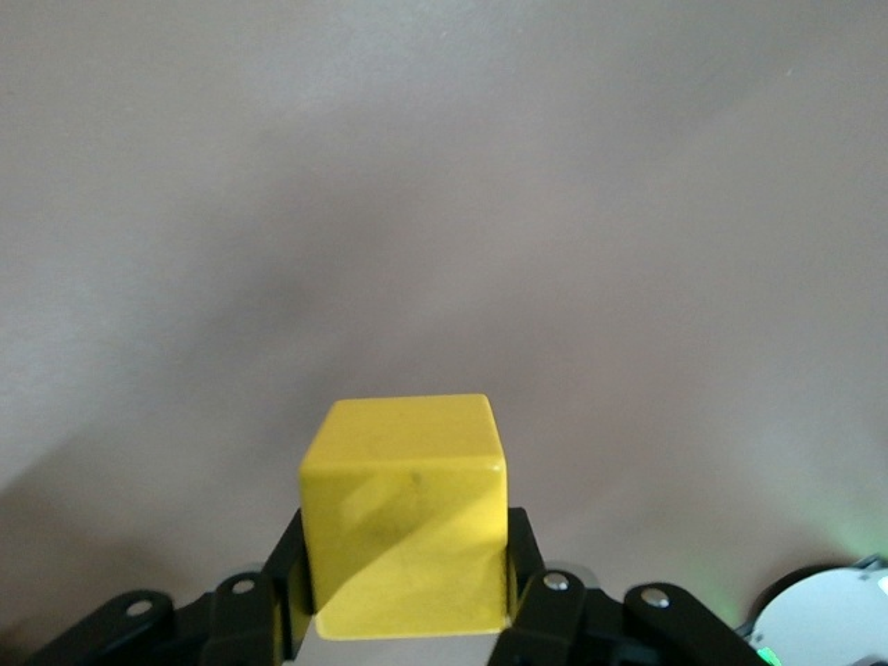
(1) What would you say the width of the yellow block is in cm? Return JSON.
Solution: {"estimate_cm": 4.8}
(2) What is the depth value of the yellow block in cm? Return JSON.
Solution: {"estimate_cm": 12.2}
